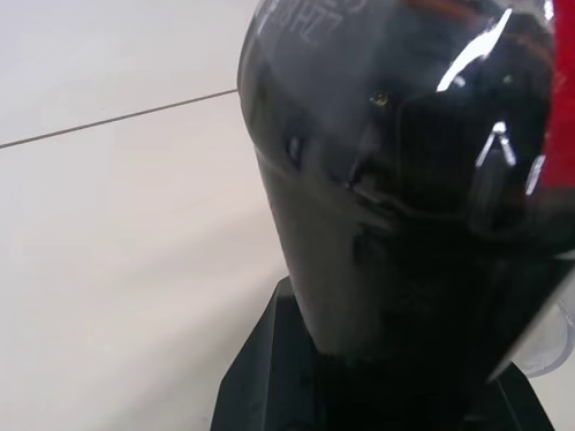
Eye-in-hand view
depth of the surface at (166, 282)
(Unit: metres) Roughly is fine. Reply in plain English.
=> About 0.18 meters.
Can you tell if the surface at (144, 367) is more than 0.37 meters away from the camera? Return a boolean.
=> False
Tell me how far into the scene the surface at (317, 371) sits, measured from the camera. (Unit: metres) Roughly is fine. Reply in plain English.
=> Estimated at 0.06 meters.
The surface at (308, 323) to the surface at (262, 323), how far? (Unit: metres) Roughly is fine. Reply in plain English.
=> ~0.01 meters
is the surface at (308, 323) nearer to camera compared to the surface at (67, 146)
Return a boolean.
=> True
Work out how far the surface at (262, 323) is from the camera's viewpoint. (Unit: metres) Roughly is fine. Reply in plain English.
=> 0.07 meters or so.
The surface at (183, 319) — depth? (Unit: metres) Roughly is fine. Reply in plain English.
=> It's roughly 0.17 meters from the lens.
